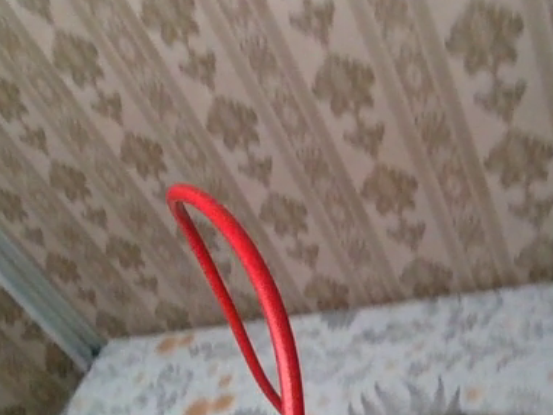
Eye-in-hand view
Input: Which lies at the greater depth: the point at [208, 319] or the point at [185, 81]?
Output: point at [208, 319]
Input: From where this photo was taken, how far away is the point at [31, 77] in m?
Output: 0.705
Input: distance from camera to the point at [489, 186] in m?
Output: 0.605
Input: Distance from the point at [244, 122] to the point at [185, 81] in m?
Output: 0.079
